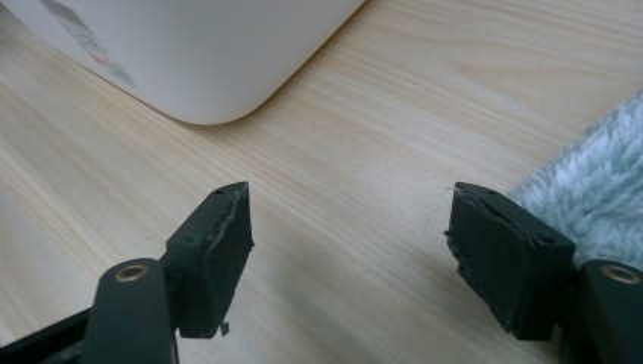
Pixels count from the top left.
Depth comparison of the bin located at (188, 52) and the surface at (435, 158): the farther is the surface at (435, 158).
The surface at (542, 53) appears at a camera distance of 156 millimeters.
Measured from the camera, the surface at (426, 335) is 103 millimeters away.
The camera is separated from the surface at (144, 103) by 170 millimeters.
From the lens, the surface at (530, 26) is about 166 millimeters away.
The depth of the surface at (385, 279) is 113 millimeters.
